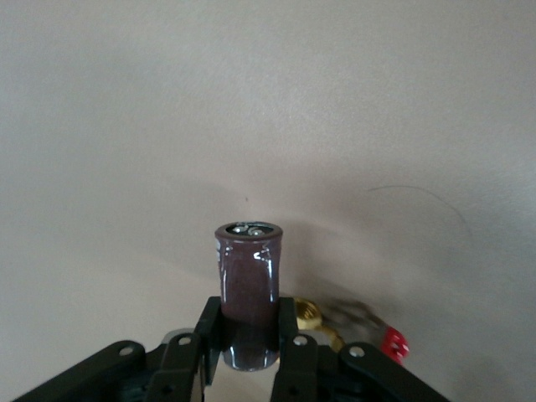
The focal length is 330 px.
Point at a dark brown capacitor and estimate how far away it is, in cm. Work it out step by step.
Location: (249, 267)
Edges: (248, 222), (248, 370)
Apparent size = 370 - 222 = 148 px
Actual size ≈ 6.6 cm
Depth = focal length · actual size / apparent size = 330 · 6.6 / 148 = 14.7 cm
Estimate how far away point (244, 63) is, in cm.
19.2
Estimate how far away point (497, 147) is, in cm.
17.0
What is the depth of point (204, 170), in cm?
20.8
